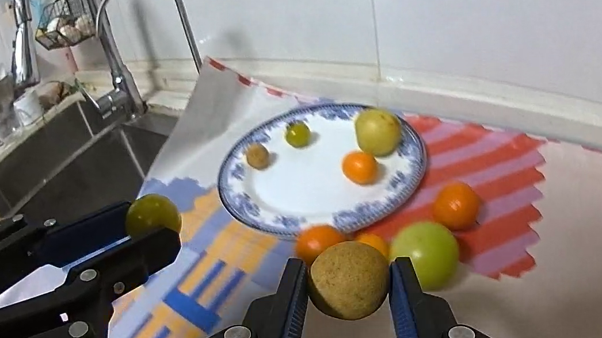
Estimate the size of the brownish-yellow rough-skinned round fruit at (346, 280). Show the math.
Real size ≈ 2.5 cm
Endpoints: (308, 280), (389, 280)
Apparent size = 389 - 308 = 81 px
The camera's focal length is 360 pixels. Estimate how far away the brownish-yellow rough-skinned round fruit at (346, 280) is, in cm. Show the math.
Depth = focal length * real size / apparent size = 360 * 2.5 / 81 = 11.1 cm
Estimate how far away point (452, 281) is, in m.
0.25
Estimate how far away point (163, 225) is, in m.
0.14
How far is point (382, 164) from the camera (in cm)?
36.4
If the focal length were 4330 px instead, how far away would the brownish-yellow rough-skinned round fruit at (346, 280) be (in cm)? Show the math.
Depth = focal length * real size / apparent size = 4330 * 2.5 / 81 = 133.6 cm
